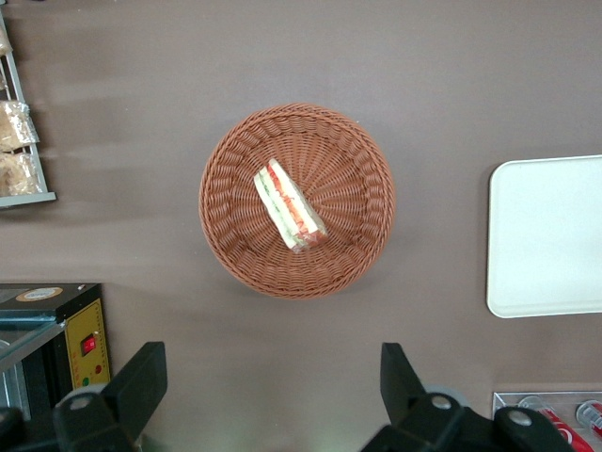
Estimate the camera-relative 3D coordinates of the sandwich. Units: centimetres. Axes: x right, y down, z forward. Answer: -2.2, -3.3, 50.3
